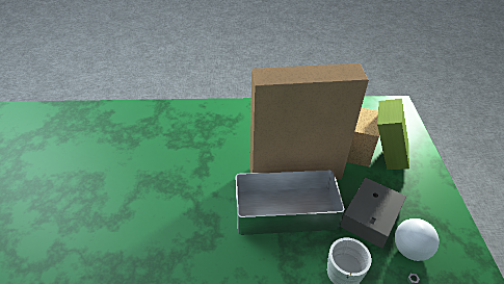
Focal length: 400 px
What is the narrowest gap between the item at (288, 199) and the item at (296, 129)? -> approximately 0.4 inches
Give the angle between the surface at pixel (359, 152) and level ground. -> approximately 90 deg
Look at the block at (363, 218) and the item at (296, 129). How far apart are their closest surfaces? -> approximately 1.4 inches
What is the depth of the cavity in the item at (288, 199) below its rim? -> approximately 1.7 inches
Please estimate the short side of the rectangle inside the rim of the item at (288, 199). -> approximately 3.0 inches
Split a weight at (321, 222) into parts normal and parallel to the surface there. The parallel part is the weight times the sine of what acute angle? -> approximately 90 deg
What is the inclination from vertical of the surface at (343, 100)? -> approximately 0 deg
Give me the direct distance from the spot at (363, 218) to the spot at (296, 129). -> approximately 6.3 inches
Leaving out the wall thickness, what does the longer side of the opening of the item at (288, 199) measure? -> approximately 5.9 inches
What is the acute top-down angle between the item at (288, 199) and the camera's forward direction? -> approximately 85 deg
